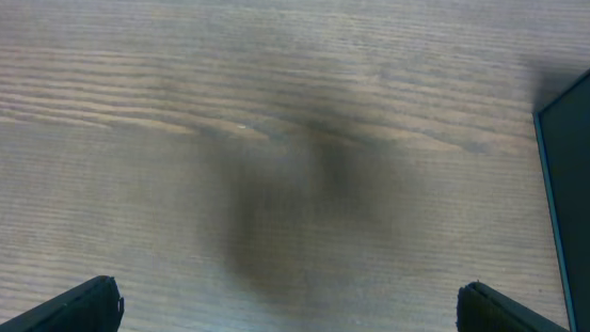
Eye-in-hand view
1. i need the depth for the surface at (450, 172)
28.1 centimeters
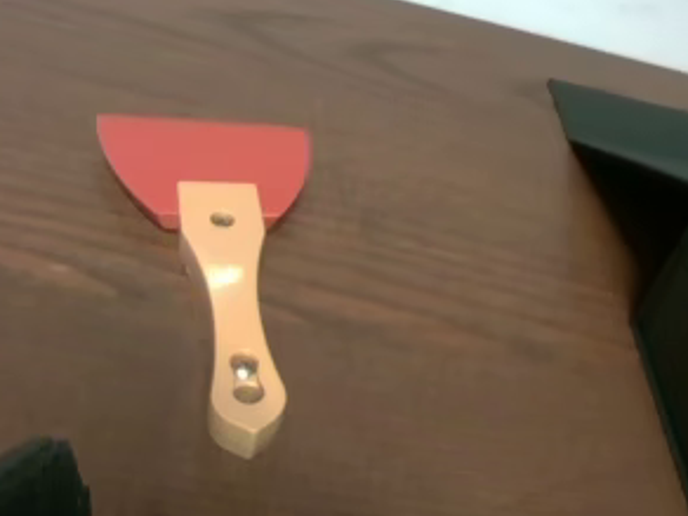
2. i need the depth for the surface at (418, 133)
44.0 centimeters
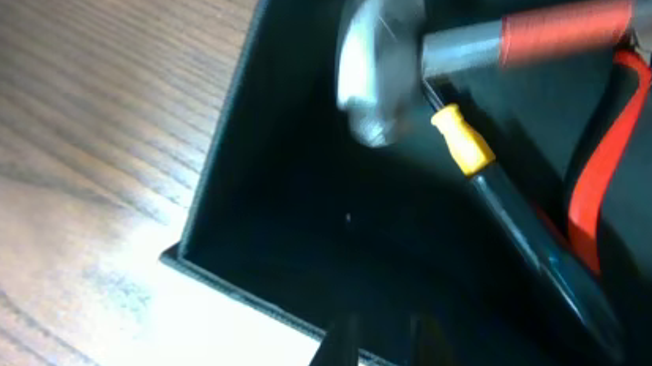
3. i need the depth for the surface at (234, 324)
21.8 centimeters
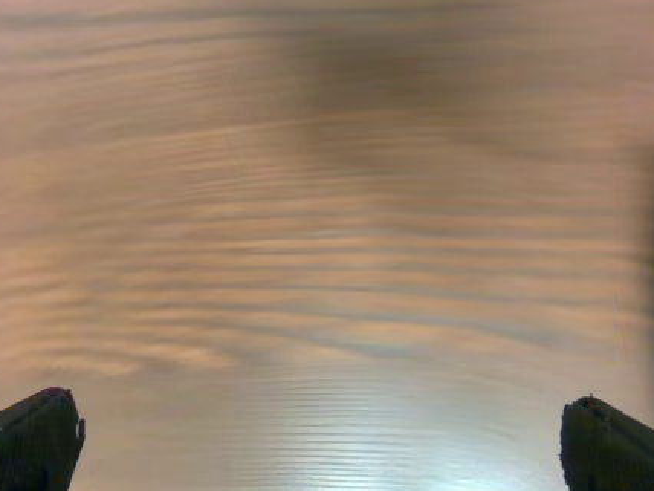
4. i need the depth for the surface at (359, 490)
27.4 centimeters
